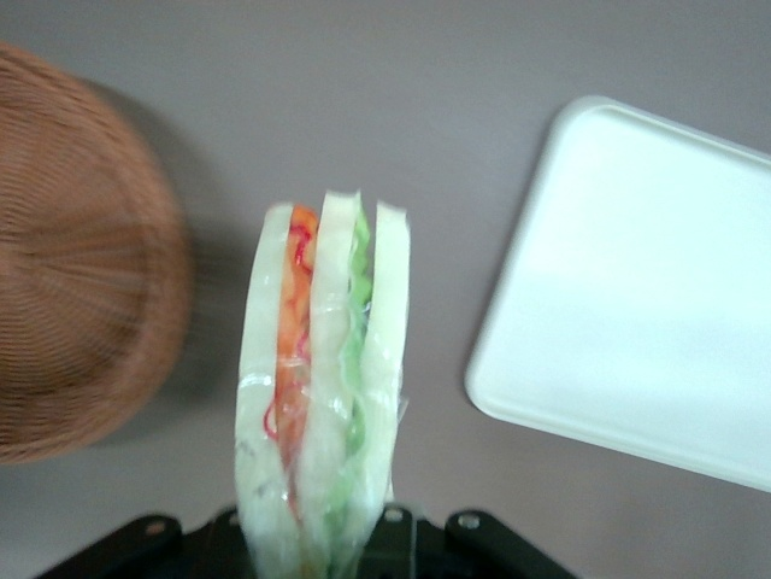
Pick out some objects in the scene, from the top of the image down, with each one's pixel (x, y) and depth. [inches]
- brown wicker basket: [96, 279], 14.0 in
- white plastic tray: [630, 310], 15.6 in

